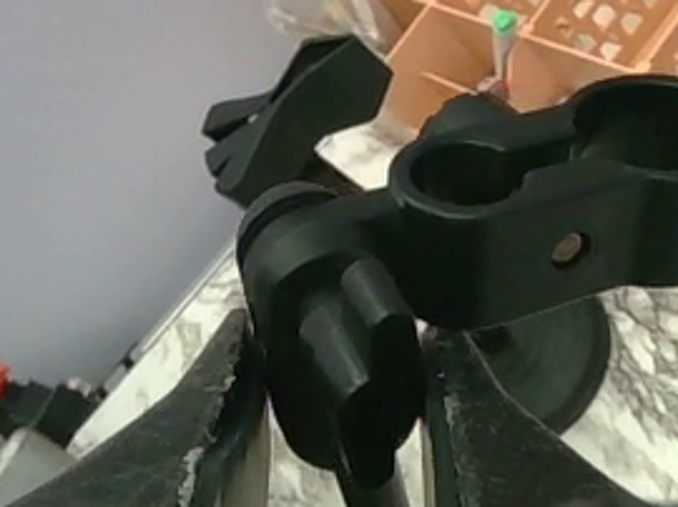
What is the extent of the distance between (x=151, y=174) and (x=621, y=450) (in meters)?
0.394

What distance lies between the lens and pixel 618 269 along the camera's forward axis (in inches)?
5.58

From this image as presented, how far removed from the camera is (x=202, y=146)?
72.4 cm

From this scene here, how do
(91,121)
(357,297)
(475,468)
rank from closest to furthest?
(475,468), (357,297), (91,121)

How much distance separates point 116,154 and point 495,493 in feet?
2.107

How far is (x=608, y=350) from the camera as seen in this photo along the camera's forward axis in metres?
0.495

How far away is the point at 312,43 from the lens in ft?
1.214

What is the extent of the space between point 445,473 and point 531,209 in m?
0.050

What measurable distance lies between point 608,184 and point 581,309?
1.241 feet

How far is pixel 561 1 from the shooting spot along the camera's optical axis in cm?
52.0

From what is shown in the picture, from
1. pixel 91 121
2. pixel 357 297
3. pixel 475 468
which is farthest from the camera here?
pixel 91 121

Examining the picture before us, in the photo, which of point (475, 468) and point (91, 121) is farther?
point (91, 121)

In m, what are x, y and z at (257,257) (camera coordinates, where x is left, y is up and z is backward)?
(0.010, 0.000, -0.128)

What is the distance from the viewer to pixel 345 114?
1.243ft

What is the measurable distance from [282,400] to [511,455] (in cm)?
3.0

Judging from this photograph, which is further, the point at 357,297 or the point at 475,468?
the point at 357,297

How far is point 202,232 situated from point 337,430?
2.123ft

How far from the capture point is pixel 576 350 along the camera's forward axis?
49.0cm

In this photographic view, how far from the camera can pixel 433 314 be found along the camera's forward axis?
0.137 m

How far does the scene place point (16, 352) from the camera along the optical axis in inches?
28.73

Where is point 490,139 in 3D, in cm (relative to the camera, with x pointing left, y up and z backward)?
(-2.2, 1.7, -14.2)

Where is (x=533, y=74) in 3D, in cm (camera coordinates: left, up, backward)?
(-10.5, 9.7, -52.1)
